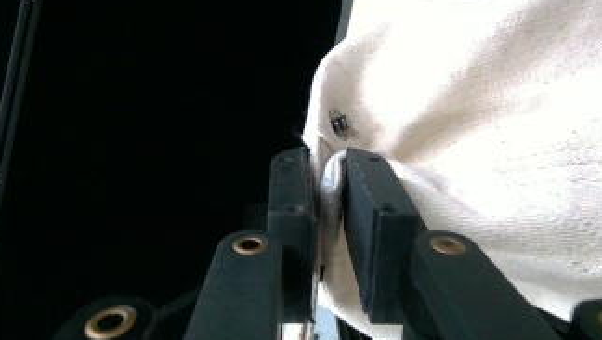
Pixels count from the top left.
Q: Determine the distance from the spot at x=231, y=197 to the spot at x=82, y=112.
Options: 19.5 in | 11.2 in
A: 19.5 in
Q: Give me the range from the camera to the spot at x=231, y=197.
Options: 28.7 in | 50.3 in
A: 50.3 in
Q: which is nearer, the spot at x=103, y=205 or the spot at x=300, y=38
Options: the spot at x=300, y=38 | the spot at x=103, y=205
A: the spot at x=103, y=205
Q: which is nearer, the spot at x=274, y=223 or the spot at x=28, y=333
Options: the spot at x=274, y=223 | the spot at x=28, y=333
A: the spot at x=274, y=223
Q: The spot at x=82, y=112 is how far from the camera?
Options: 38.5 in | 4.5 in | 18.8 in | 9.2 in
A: 38.5 in
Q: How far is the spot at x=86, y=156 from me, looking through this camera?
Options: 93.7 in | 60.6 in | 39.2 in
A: 39.2 in
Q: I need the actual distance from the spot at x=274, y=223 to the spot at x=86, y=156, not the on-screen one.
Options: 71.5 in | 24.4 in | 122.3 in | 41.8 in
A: 41.8 in
